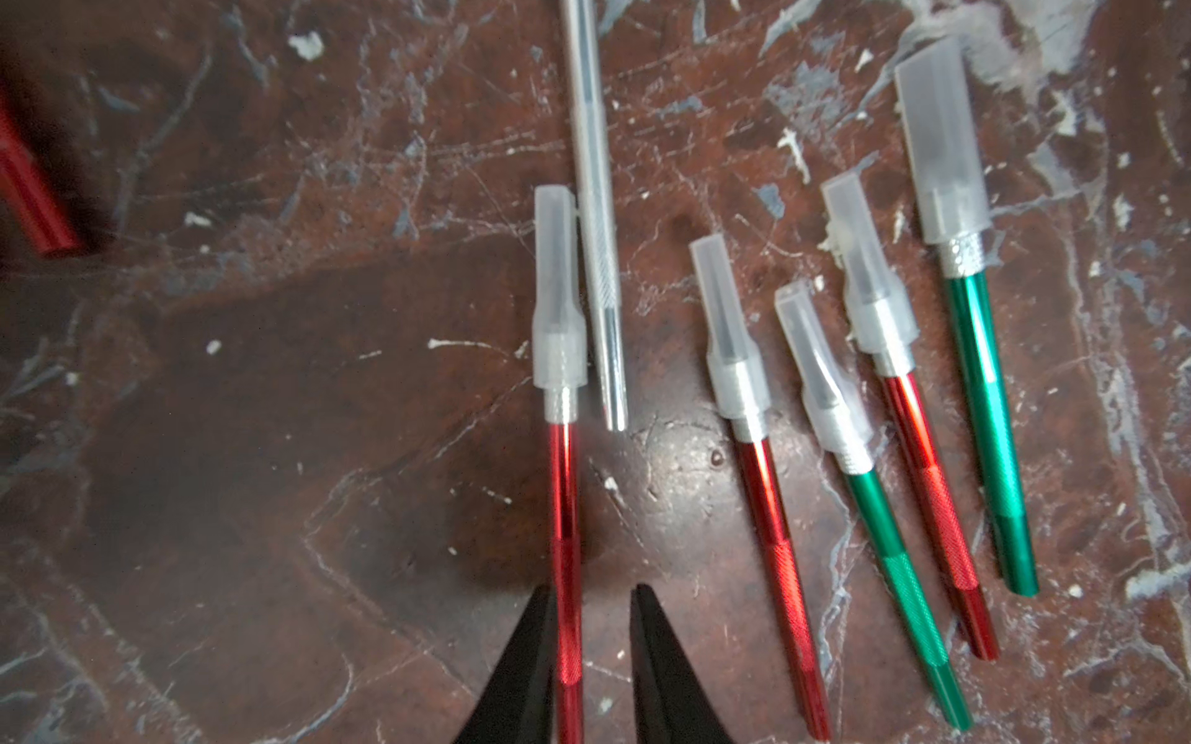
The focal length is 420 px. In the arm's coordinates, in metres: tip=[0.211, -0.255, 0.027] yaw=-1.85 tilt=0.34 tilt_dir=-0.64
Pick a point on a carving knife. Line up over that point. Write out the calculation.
Carving knife: at (563, 515)
Where the gripper would land: (586, 566)
Offset right in the image ≈ -0.005 m
Offset up in the image ≈ 0.015 m
Image right, in the arm's axes = (cos(yaw), sin(yaw)) = (cos(-1.85), sin(-1.85)) = (-0.276, -0.961)
Image up, in the arm's axes = (-sin(yaw), cos(yaw)) = (0.961, -0.276)
Move = offset right · image right + offset up · image up = -0.005 · (-0.276, -0.961) + 0.015 · (0.961, -0.276) = (0.016, 0.001) m
Target = tip + move = (0.211, -0.255) + (0.016, 0.001) = (0.227, -0.254) m
Length of the move = √(0.016² + 0.001²) = 0.016 m
Lined up to begin with (within 0.02 m)? 0.016 < 0.02, so yes
